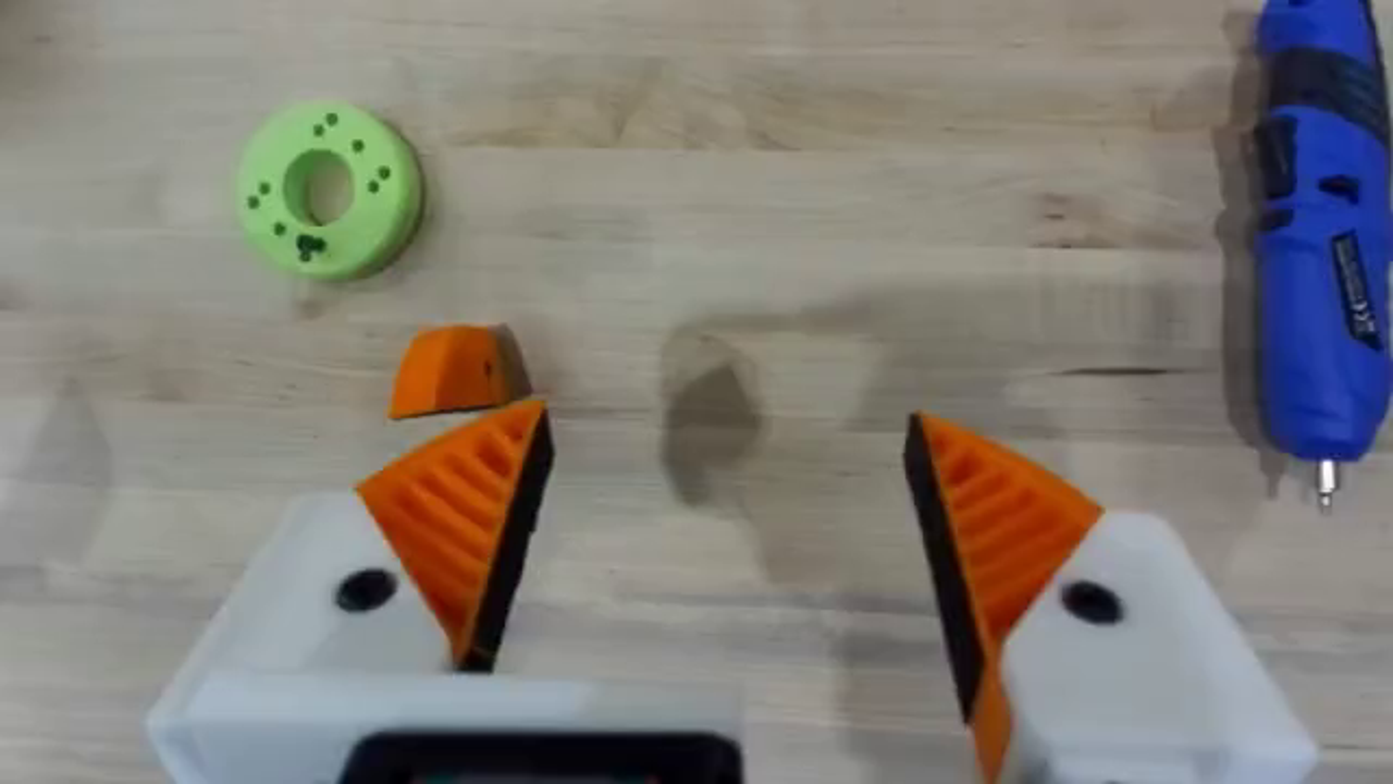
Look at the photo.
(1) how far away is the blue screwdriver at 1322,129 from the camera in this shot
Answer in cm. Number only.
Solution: 33.8
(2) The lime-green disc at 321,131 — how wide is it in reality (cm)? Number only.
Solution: 9.1
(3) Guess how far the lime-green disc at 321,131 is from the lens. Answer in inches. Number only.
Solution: 15.6
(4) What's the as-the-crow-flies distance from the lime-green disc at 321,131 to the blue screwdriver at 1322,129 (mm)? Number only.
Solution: 458
